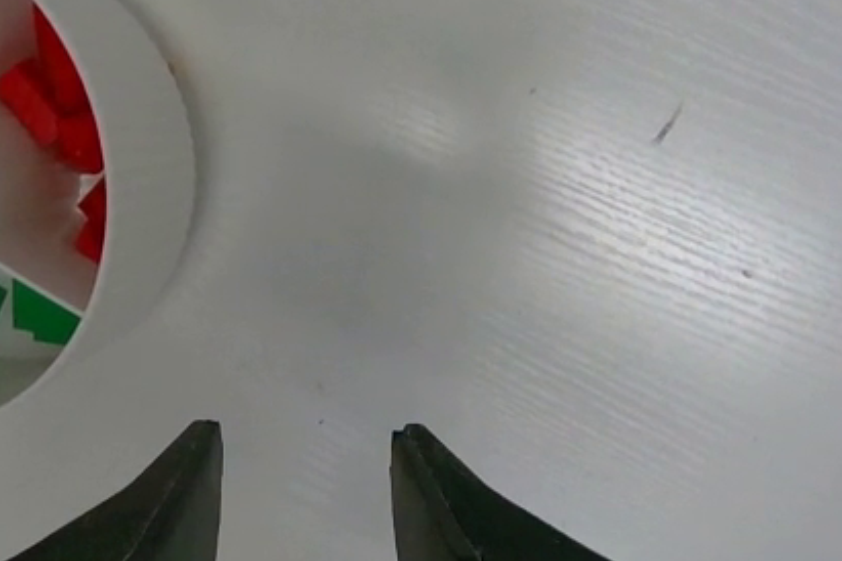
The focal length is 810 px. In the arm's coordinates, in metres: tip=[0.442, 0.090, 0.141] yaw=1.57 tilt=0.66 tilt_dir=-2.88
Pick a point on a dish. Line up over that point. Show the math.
Dish: at (166, 168)
Spot straight below the gripper: (392, 287)
Gap right in the picture ≈ -0.064 m
Gap up in the picture ≈ 0.045 m
Picture right, in the arm's axes = (cos(yaw), sin(yaw)) = (cos(1.57), sin(1.57)) = (0.001, 1.000)
Picture up, in the arm's axes = (-sin(yaw), cos(yaw)) = (-1.000, 0.001)
Move = gap right * picture right + gap up * picture up = -0.064 * (0.001, 1.000) + 0.045 * (-1.000, 0.001) = (-0.045, -0.064) m
New position = tip + move = (0.442, 0.090) + (-0.045, -0.064) = (0.397, 0.026) m
Distance to move = sqrt((-0.045)^2 + (-0.064)^2) = 0.078 m
Lined up to begin with (within 0.02 m)? 0.078 >= 0.02, so no
